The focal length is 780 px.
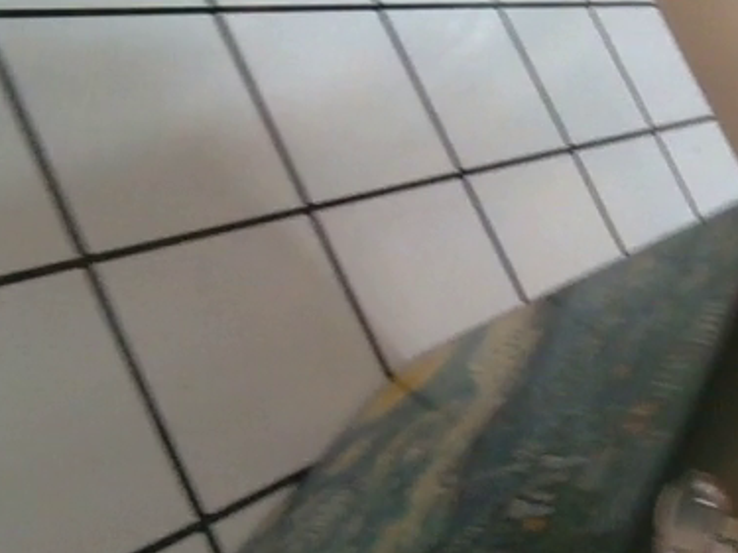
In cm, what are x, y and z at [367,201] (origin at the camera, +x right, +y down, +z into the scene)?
(0.0, -3.4, 36.1)

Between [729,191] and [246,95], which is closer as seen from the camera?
[246,95]

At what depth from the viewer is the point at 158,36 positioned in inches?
13.20

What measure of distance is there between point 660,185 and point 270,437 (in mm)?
340

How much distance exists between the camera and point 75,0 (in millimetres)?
320

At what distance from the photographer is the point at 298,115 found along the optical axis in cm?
36.0

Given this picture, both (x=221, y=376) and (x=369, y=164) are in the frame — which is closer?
(x=221, y=376)

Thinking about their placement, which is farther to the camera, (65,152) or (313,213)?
(313,213)

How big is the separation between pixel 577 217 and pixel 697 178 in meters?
0.150

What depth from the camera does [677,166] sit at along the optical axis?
1.747 ft

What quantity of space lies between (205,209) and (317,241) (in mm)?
50

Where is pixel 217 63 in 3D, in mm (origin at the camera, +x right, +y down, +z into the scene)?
(-65, -91, 346)

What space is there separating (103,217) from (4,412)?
7.9 cm

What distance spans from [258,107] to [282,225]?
0.057m

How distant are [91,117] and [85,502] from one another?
0.144 meters

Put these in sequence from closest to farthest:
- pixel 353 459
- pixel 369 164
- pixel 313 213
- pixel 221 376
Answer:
1. pixel 353 459
2. pixel 221 376
3. pixel 313 213
4. pixel 369 164

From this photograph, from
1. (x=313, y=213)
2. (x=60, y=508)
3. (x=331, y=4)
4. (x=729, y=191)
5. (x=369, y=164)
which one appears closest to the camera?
(x=60, y=508)

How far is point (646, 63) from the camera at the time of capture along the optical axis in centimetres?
56.3

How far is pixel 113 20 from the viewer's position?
0.326 metres

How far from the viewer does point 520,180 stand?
0.429 meters

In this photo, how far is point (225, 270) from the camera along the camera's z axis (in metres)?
0.307

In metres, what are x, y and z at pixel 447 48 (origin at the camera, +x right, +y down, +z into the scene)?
(0.044, -0.126, 0.439)

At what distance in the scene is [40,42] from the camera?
0.305m
